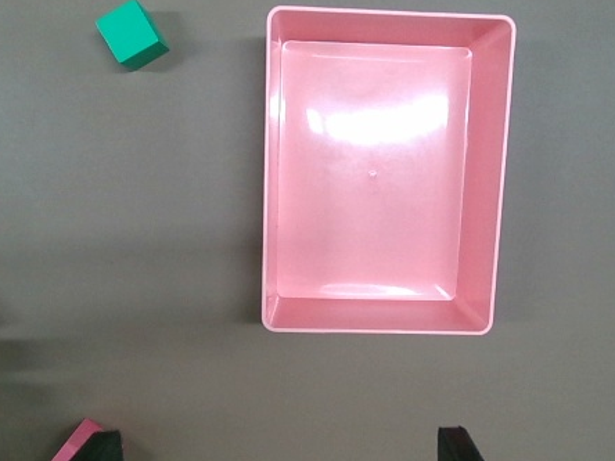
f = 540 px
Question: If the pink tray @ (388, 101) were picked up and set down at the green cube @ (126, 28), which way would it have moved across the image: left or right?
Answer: left

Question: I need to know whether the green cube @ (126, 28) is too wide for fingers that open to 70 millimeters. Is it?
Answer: No

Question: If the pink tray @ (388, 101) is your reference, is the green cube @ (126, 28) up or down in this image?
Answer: up

